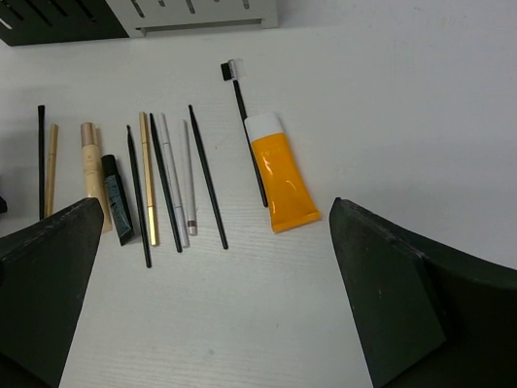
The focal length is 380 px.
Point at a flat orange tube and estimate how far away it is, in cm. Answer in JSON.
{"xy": [283, 179], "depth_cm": 36.1}
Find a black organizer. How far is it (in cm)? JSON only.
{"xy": [32, 4], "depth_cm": 44.3}
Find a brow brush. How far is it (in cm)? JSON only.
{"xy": [240, 101], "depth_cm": 41.6}
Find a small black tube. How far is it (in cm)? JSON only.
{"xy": [116, 198], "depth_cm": 39.3}
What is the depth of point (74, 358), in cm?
36.2
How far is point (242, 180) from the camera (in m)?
0.387
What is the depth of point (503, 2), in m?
0.390
